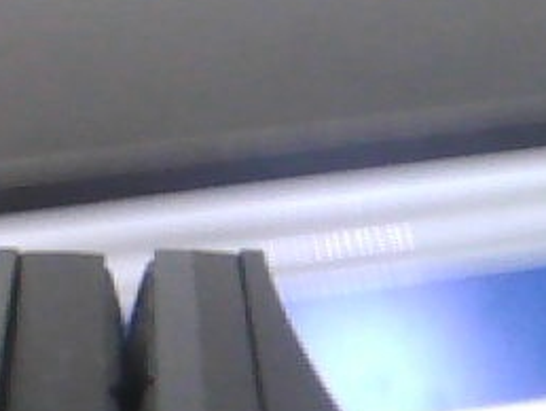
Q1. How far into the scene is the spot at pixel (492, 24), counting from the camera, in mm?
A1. 406

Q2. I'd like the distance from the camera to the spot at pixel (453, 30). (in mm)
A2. 403

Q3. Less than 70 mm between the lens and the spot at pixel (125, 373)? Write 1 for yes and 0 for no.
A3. 0

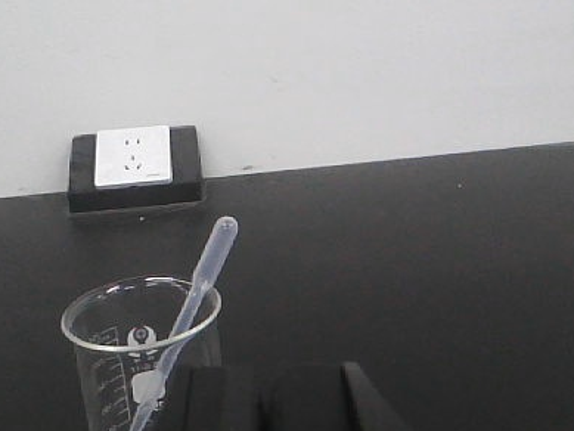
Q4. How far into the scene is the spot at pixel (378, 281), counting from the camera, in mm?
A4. 590

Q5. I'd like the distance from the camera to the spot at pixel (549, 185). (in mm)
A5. 788

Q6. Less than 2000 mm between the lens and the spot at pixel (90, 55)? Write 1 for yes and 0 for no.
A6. 1

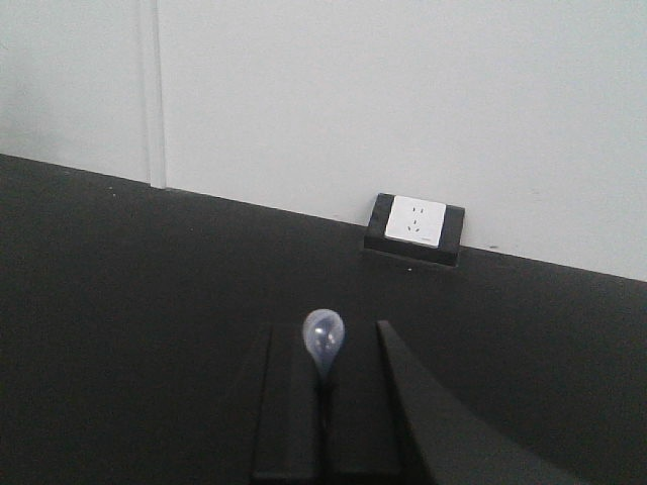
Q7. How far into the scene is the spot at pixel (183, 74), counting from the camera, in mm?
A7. 884

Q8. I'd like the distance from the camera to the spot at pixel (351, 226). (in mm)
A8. 889

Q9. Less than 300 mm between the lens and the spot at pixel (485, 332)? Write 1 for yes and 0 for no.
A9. 0

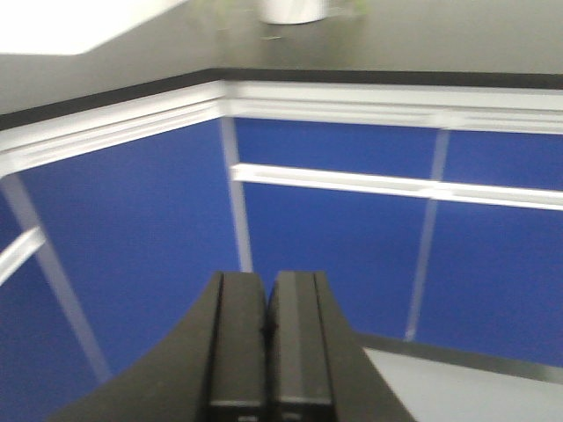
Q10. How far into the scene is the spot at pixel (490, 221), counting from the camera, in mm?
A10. 791

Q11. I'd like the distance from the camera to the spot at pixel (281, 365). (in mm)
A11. 79

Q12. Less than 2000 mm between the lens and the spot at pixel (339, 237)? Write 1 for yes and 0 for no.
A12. 1

